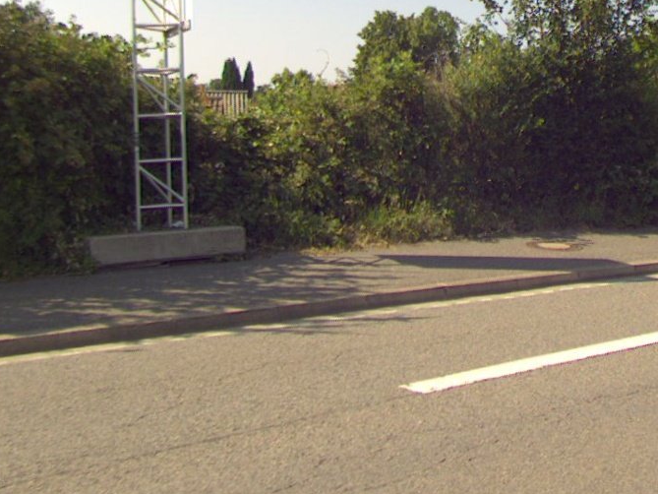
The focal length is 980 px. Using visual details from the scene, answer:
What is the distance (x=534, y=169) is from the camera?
14841 millimetres

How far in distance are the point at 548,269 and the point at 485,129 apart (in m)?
3.81

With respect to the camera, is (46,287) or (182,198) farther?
(182,198)

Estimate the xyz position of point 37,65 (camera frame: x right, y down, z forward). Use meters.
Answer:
(-3.14, -1.91, 10.85)

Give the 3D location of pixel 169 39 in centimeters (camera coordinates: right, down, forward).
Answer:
(-185, -234, 1148)

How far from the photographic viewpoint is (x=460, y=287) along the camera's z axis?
10.4 m

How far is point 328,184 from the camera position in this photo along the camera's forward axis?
43.0 feet

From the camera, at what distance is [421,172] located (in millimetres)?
13678

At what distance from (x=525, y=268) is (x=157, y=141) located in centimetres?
469

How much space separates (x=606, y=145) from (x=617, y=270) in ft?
14.2

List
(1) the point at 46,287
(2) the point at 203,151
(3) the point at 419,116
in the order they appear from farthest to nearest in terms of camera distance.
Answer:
(3) the point at 419,116 > (2) the point at 203,151 > (1) the point at 46,287

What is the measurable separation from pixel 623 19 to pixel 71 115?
31.1ft

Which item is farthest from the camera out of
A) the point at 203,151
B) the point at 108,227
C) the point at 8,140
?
the point at 203,151

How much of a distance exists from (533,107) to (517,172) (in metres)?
1.05

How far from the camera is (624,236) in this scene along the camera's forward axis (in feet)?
45.5

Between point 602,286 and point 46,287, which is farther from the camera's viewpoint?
point 602,286

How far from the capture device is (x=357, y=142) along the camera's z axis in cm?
1397

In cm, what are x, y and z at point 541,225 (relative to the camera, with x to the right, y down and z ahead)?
(317, -30, 1432)

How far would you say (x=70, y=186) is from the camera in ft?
36.5

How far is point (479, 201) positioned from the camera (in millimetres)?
14445

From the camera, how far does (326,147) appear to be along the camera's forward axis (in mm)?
13530

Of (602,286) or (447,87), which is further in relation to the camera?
(447,87)

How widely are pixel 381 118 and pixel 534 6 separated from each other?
3.38 meters
